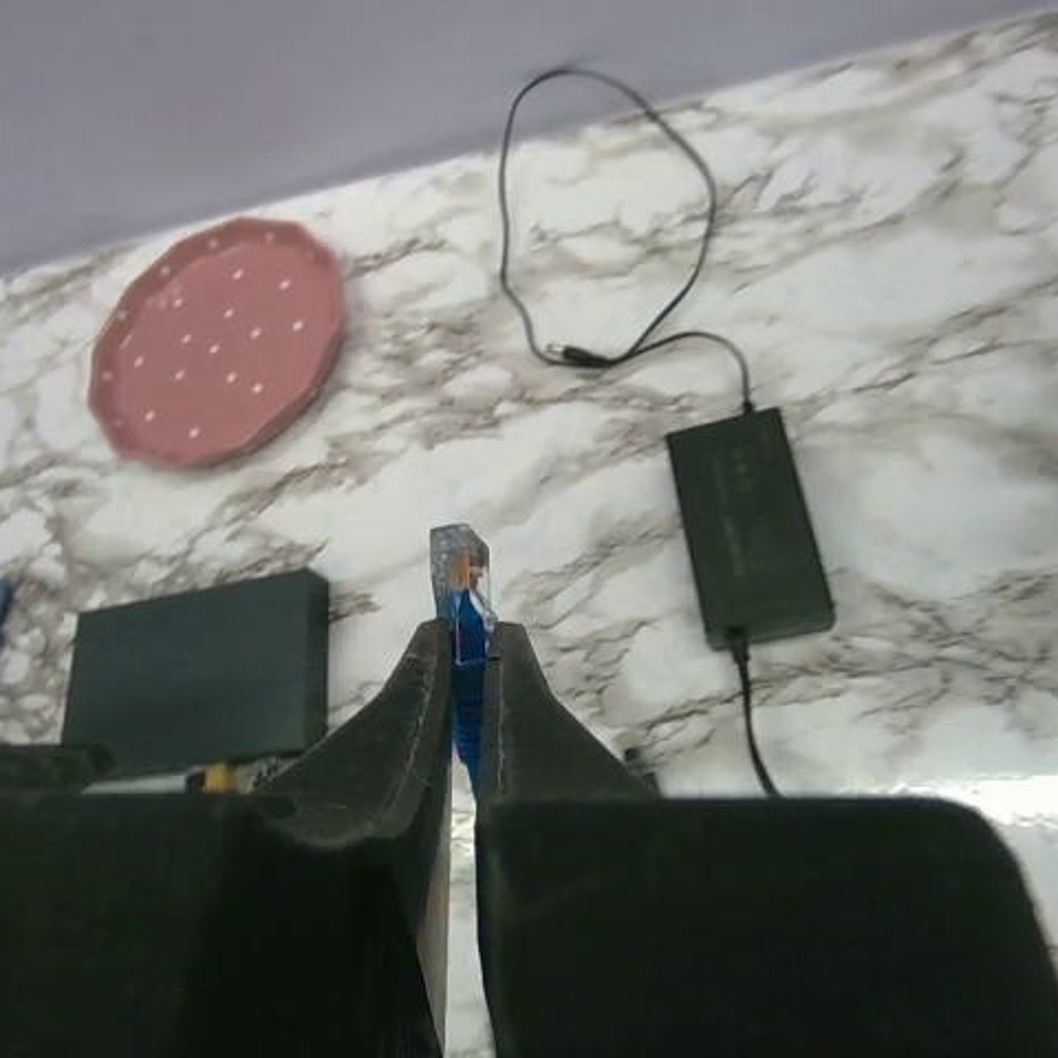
The width across the power brick works out to 55 mm.
The span of the power brick along its longest direction is 108 mm.
Of the blue plug and the power brick, the lower depth value goes to the blue plug.
